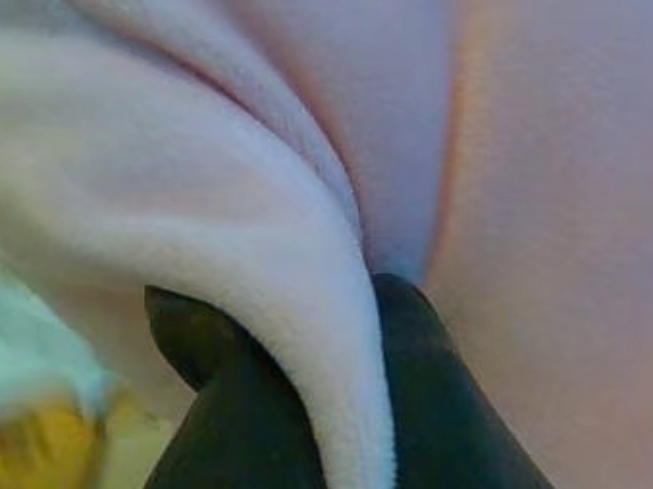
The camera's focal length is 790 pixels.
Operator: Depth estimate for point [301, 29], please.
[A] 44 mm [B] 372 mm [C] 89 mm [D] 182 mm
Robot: C
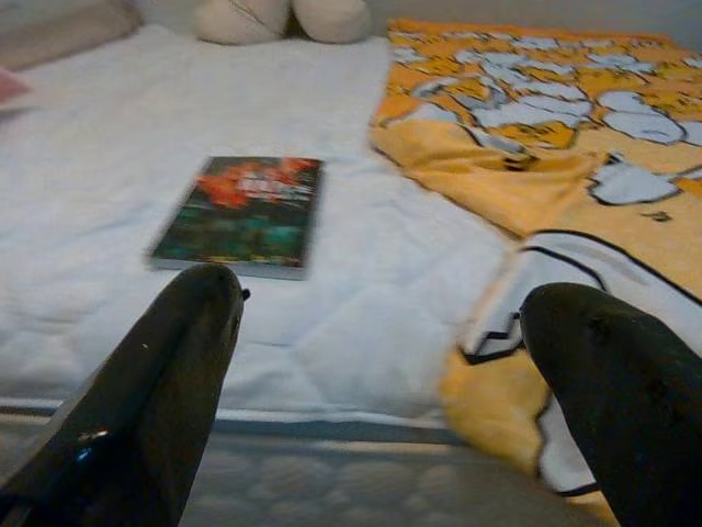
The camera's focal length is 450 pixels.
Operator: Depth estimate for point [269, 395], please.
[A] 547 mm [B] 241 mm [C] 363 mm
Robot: C
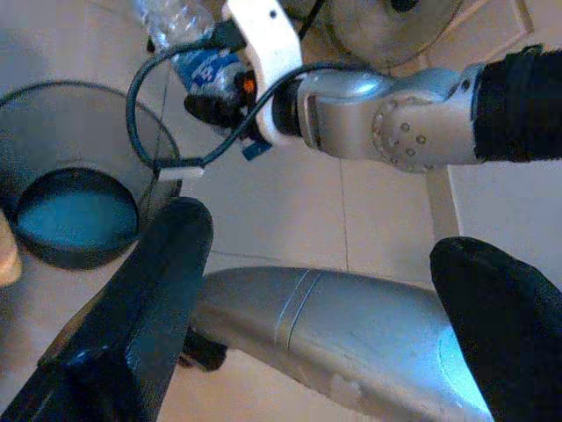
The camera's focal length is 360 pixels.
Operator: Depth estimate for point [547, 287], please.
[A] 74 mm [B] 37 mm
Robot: A
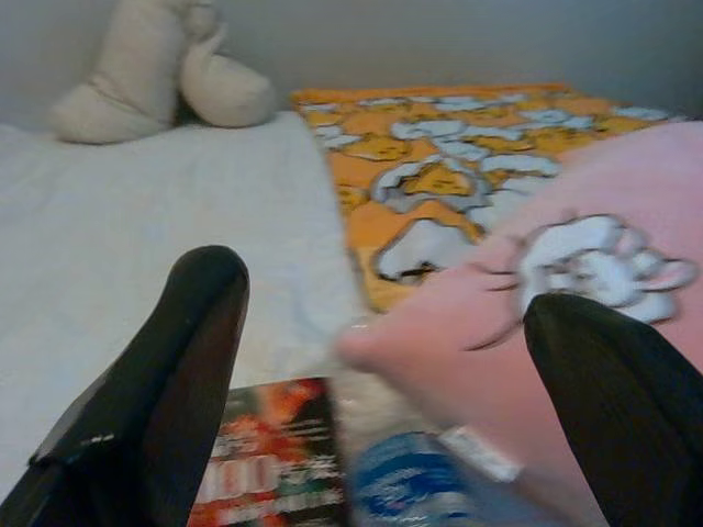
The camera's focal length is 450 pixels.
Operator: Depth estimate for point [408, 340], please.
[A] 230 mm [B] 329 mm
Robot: A
